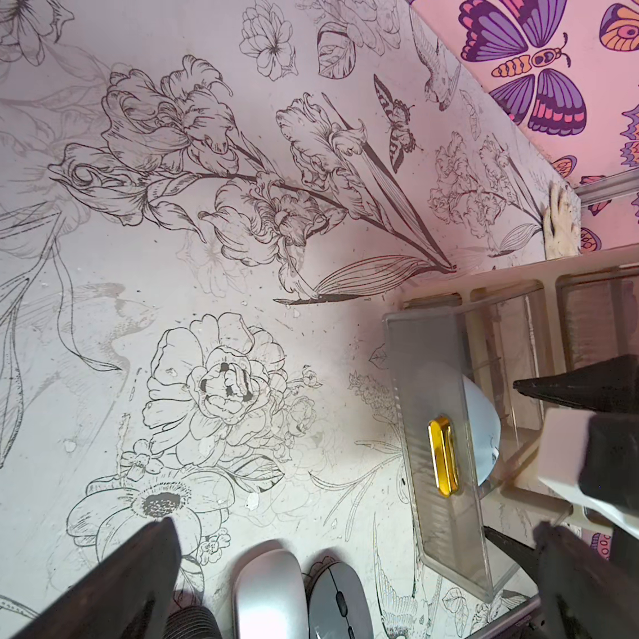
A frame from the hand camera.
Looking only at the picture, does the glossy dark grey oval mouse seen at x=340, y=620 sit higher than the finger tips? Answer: no
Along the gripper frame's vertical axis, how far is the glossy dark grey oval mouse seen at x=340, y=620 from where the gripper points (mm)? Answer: down 248 mm
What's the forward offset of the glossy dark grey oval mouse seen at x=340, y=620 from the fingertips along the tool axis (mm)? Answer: 113 mm
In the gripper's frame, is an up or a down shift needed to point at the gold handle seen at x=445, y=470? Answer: down
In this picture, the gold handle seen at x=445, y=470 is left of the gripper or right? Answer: right
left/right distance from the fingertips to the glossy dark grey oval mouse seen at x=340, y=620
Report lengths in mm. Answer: left 15 mm
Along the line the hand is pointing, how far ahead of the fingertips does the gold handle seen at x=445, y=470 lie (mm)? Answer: 125 mm
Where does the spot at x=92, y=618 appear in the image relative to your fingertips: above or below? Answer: below
